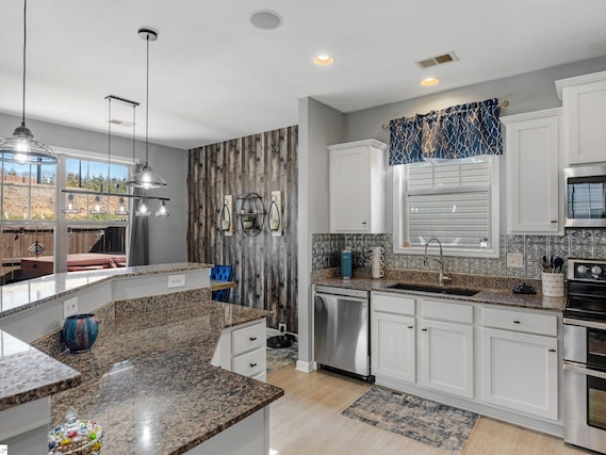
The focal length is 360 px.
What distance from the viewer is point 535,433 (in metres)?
2.53

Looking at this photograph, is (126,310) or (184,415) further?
(126,310)

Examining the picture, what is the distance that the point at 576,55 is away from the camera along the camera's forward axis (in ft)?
9.18

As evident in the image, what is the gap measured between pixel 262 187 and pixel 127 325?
3280 millimetres

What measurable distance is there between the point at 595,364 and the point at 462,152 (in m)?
2.00

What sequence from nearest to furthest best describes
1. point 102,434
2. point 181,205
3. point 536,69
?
point 102,434
point 536,69
point 181,205

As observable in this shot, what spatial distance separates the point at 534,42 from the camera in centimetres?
260

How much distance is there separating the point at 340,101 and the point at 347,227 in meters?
1.37

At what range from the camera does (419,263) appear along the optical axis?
3697 mm

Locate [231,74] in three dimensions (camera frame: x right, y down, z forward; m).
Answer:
(-0.63, -1.37, 3.23)

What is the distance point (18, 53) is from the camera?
2.89 meters

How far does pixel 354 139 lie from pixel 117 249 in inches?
152

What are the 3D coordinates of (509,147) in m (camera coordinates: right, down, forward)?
(1.73, -0.67, 2.92)

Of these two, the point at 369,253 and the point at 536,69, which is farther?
the point at 369,253

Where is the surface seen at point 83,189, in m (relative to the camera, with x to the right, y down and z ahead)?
(-3.04, -0.53, 5.10)

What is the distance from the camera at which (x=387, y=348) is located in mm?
3229

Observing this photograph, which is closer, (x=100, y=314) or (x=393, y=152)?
(x=100, y=314)

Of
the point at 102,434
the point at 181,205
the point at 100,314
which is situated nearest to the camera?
the point at 102,434

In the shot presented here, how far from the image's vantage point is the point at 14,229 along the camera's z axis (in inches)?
175

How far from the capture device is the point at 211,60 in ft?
9.73

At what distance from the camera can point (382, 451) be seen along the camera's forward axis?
235 centimetres

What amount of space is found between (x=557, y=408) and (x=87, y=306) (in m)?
3.07

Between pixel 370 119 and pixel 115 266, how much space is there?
4214 millimetres
